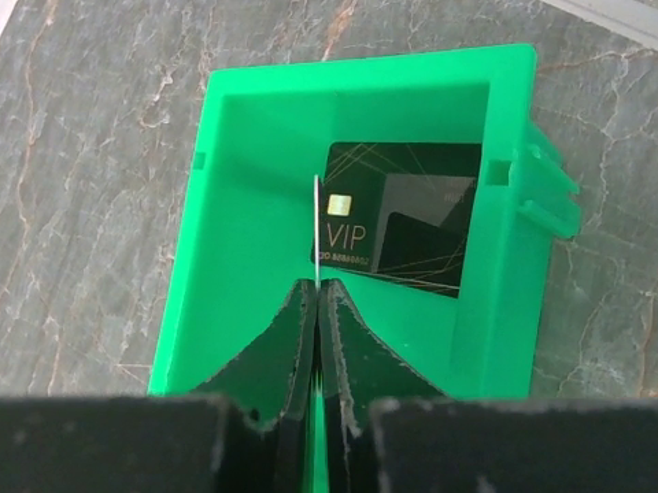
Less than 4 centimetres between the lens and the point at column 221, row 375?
no
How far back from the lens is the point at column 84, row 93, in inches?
15.9
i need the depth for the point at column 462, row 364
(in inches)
6.0
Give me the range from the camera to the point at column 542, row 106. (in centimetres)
22.7
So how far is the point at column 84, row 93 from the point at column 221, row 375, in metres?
0.375
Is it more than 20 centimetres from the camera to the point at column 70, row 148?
yes
